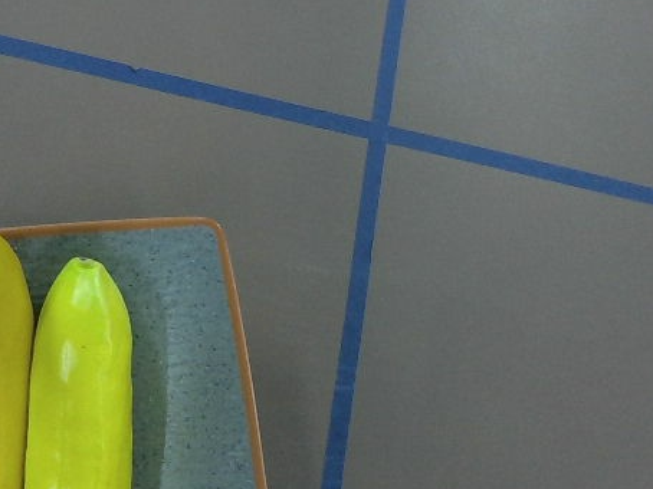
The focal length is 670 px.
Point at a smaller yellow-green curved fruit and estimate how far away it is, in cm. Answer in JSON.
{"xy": [81, 399], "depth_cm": 24.4}
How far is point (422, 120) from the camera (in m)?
0.37
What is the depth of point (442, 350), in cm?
34.7
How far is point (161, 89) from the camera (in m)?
0.35
